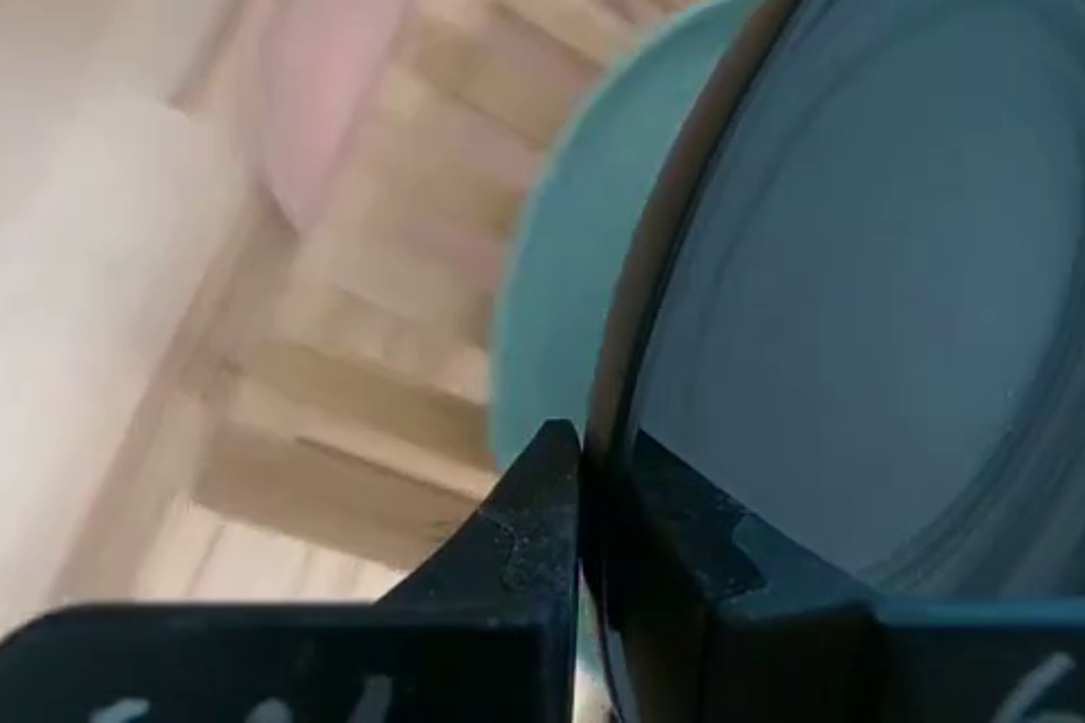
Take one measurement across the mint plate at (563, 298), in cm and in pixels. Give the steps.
Physical size ~ 13.2 cm
Edge pixels: (495, 453), (683, 14)
Size in the image = sqrt((683 - 495)**2 + (453 - 14)**2) = 478 px
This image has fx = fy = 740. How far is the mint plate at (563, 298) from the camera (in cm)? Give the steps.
Depth = focal length * physical size / size in the image = 740 * 13.2 / 478 = 20.4 cm
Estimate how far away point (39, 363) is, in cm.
28.7
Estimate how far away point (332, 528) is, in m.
0.170
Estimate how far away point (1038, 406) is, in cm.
16.8
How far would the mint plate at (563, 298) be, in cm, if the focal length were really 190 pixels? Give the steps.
Depth = focal length * physical size / size in the image = 190 * 13.2 / 478 = 5.2 cm
